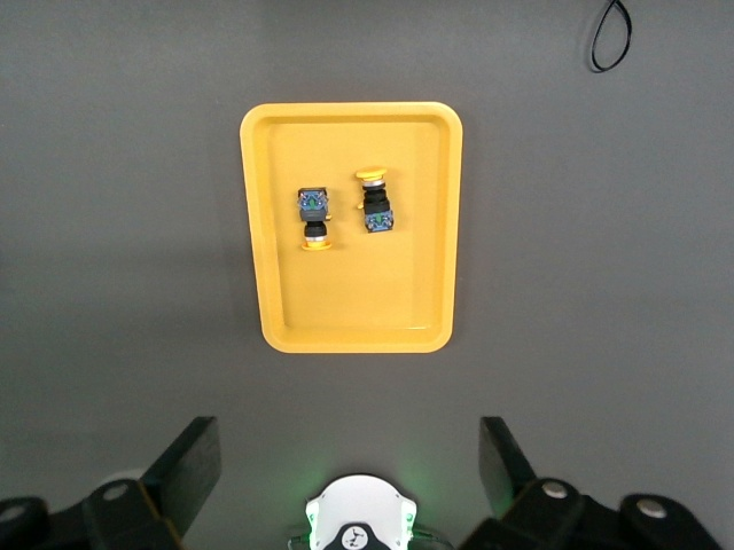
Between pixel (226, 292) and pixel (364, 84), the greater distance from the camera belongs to pixel (226, 292).
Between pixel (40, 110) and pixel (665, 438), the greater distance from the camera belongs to pixel (665, 438).
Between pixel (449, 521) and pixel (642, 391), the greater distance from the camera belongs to pixel (449, 521).
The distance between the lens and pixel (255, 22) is 51.5 centimeters.
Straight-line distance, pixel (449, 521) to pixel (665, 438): 38.9 centimeters.
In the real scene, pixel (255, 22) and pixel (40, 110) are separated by 29.7 centimeters, point to point.
